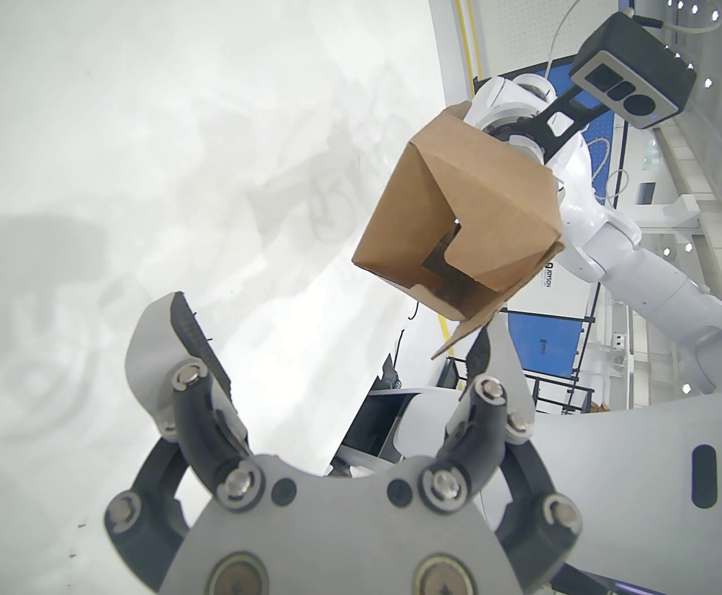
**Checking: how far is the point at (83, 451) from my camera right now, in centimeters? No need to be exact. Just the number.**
16

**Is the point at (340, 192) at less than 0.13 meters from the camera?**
no

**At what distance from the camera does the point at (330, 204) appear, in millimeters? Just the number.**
314

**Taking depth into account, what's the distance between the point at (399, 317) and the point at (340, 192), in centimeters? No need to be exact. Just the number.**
27

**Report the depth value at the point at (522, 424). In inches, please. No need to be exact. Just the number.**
3

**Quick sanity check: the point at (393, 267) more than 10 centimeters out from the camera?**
yes

